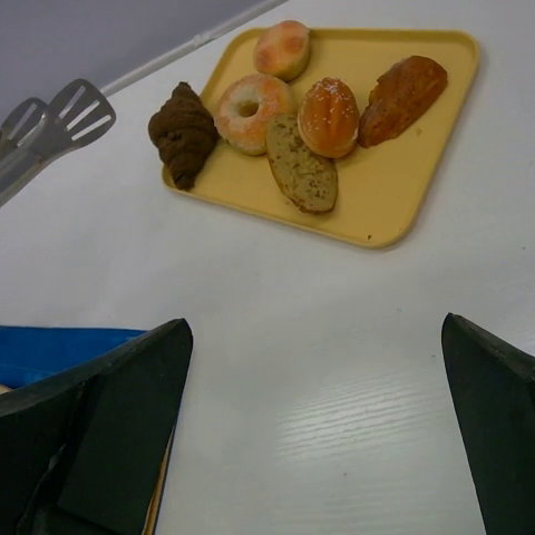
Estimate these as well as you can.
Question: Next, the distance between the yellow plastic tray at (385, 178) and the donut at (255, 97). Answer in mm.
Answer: 161mm

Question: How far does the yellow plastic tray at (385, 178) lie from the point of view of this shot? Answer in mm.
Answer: 382mm

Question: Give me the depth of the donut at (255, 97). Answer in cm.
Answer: 43.5cm

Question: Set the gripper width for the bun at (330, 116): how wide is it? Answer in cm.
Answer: 5.4cm

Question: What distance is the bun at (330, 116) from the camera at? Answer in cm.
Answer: 37.0cm

